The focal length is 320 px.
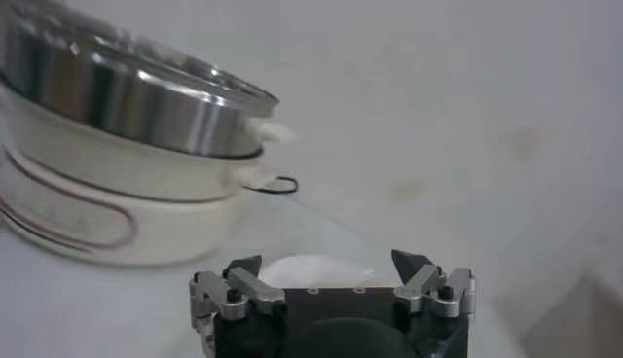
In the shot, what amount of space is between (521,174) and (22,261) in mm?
711

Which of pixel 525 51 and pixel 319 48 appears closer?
pixel 525 51

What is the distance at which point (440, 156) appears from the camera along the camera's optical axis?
0.626 m

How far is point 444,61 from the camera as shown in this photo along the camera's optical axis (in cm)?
60.6

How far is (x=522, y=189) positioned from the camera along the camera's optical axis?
0.588 m

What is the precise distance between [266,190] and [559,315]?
611mm

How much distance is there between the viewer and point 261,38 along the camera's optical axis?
70.4 cm

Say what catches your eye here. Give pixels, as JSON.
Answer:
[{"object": "steamer", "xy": [117, 146]}, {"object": "single pale baozi", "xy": [313, 268]}]

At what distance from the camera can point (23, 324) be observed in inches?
9.43

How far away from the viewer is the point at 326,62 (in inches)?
26.45

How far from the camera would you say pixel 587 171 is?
555 millimetres

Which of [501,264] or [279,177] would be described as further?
[279,177]

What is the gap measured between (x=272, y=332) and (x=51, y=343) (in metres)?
0.216

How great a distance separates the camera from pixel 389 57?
0.635 m

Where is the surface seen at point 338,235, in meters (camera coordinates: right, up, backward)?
(0.053, -0.110, -0.697)

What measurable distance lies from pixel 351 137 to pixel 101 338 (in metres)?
0.534

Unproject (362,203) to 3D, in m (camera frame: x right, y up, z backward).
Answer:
(0.103, -0.040, -0.680)
